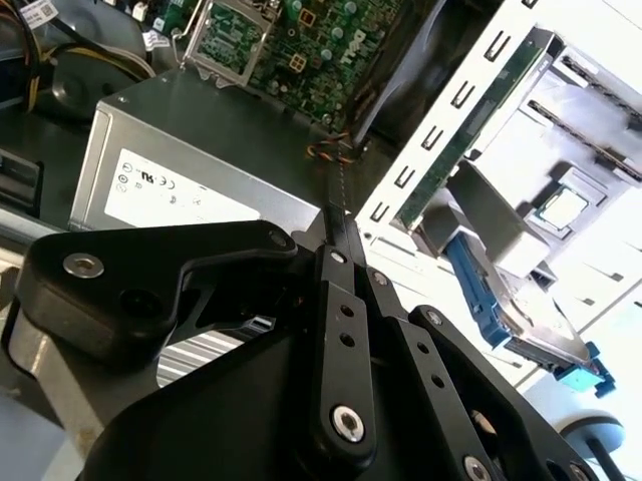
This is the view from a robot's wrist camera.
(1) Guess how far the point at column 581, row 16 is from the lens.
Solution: Roughly 303 mm
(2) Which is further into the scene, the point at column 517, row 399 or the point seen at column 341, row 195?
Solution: The point seen at column 341, row 195
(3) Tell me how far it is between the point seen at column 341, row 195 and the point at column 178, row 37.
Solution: Roughly 172 mm
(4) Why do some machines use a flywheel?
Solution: A flywheel stores rotational energy, which helps keep a machine's speed steady.
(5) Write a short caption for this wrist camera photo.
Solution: Black gripper over open computer hardware
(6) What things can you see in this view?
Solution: I can see a black gripper, a metal box with a white label, a green circuit board, some cables, and a part with blue plastic on it.
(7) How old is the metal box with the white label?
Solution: I can't tell its age from this photo.
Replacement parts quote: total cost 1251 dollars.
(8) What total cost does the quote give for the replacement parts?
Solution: The quote gives a total cost of 1251 dollars.
